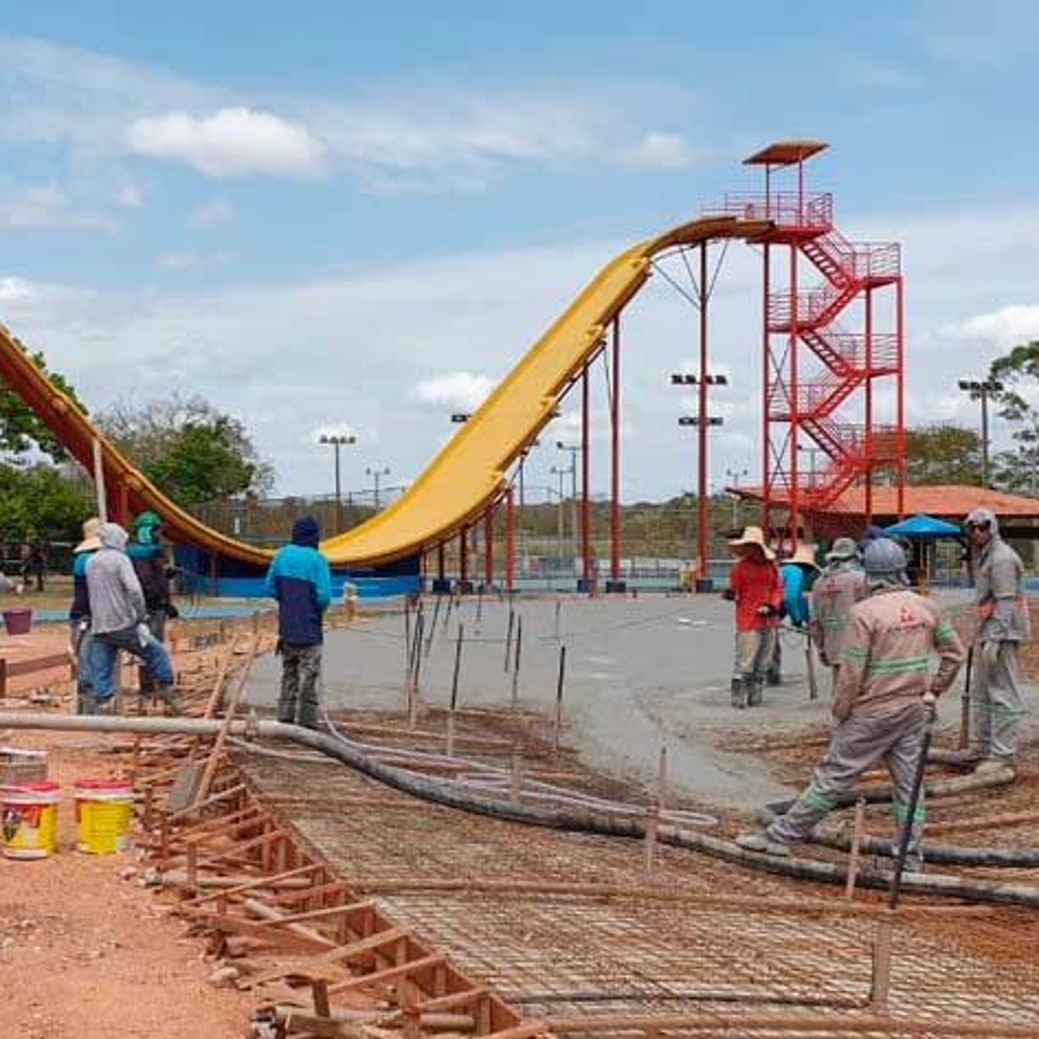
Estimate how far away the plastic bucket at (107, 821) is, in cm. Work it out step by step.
Edge pixels: (103, 778), (103, 854)
Actual span ≈ 37.2 cm
Span in the image = 854 - 778 = 76 px
Focal length ≈ 1750 px
Distance from the camera = focal length × actual span / span in the image = 1750 × 37.2 / 76 = 856.6 cm
